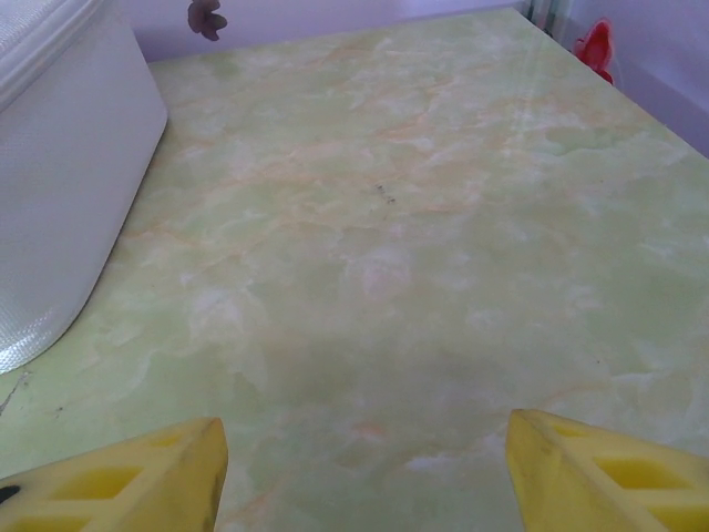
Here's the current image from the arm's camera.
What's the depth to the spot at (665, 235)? About 20.6 centimeters
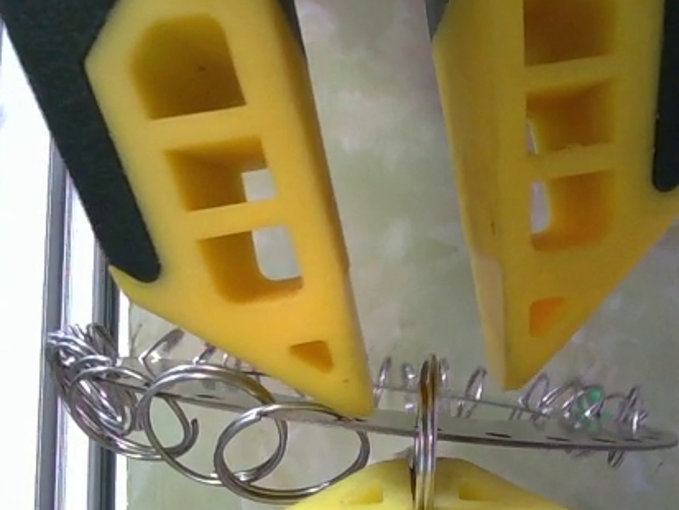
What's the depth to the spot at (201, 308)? About 8.2 centimeters
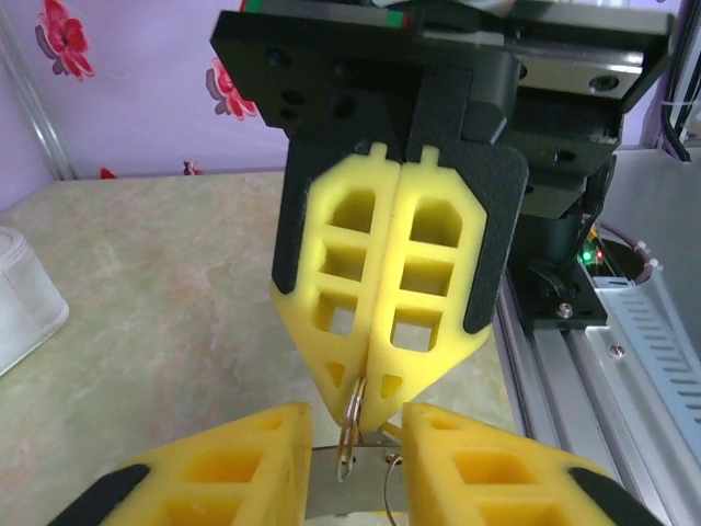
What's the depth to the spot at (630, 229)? About 47.6 centimeters
